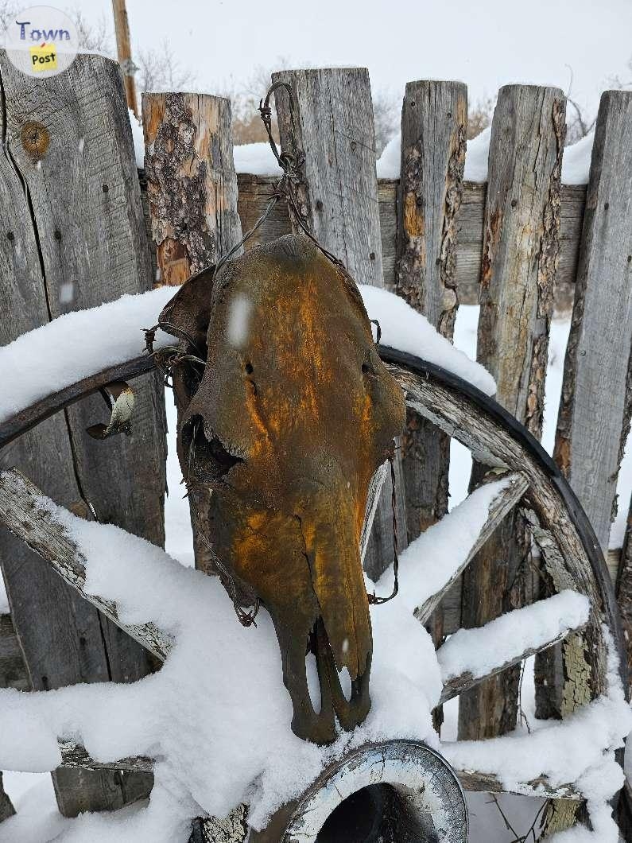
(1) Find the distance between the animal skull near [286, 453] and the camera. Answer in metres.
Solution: 0.785 metres
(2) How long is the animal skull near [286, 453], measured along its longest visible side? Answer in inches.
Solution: 16.5 inches
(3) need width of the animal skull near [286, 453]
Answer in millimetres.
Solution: 187 millimetres
